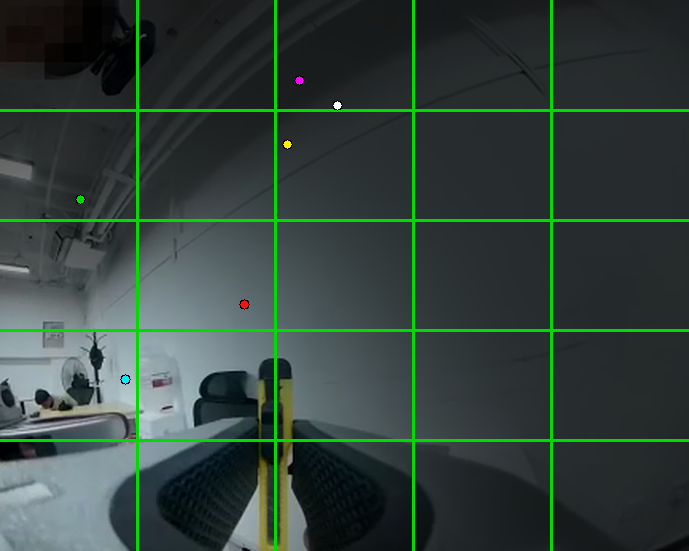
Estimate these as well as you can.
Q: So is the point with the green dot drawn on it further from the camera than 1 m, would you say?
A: yes
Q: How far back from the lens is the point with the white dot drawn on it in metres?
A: approximately 1.23 m
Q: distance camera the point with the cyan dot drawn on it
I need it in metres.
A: approximately 1.74 m
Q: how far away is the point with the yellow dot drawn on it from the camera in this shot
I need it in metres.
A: approximately 1.32 m
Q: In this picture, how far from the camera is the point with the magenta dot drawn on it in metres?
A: approximately 1.38 m
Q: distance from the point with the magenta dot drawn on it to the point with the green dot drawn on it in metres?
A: approximately 2.73 m
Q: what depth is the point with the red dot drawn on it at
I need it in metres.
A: approximately 1.24 m
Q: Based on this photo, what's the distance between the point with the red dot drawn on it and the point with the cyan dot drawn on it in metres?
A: approximately 2.10 m
